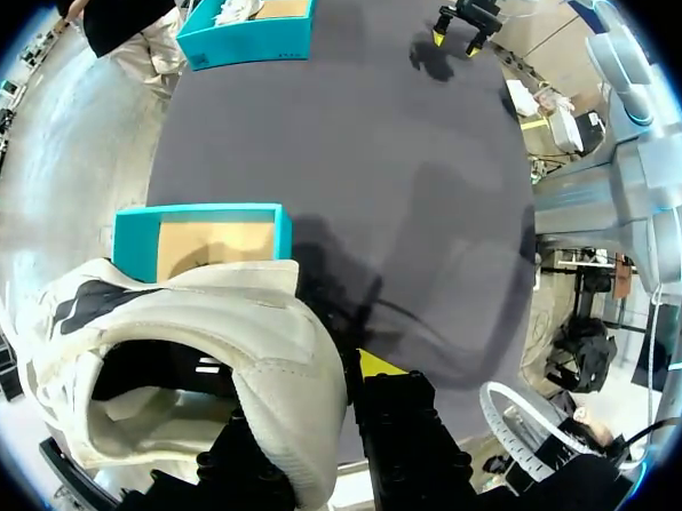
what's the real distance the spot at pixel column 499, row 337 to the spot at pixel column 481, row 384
13.7 cm.
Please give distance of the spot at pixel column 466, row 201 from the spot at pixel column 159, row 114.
173.5 cm.
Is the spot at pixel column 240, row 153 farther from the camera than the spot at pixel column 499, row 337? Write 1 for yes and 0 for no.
0
